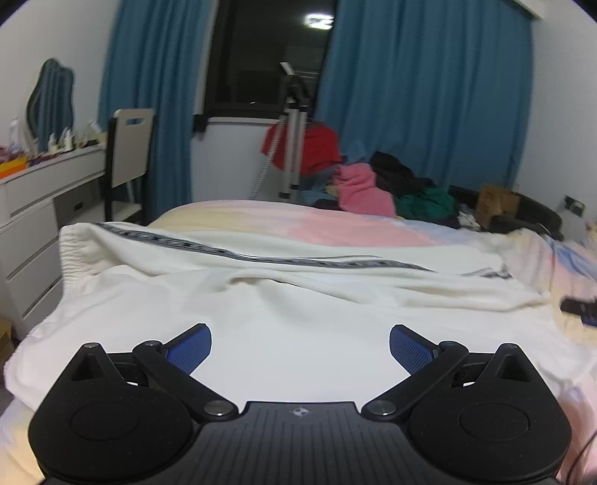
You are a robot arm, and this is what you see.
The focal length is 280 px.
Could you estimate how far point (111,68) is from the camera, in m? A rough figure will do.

1.32 m.

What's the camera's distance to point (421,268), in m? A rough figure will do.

0.50 m.

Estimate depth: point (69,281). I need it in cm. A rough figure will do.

37 cm.

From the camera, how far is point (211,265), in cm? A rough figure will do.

43 cm.

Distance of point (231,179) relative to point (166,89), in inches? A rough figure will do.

32 in.

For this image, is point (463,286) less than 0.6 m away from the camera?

Yes.

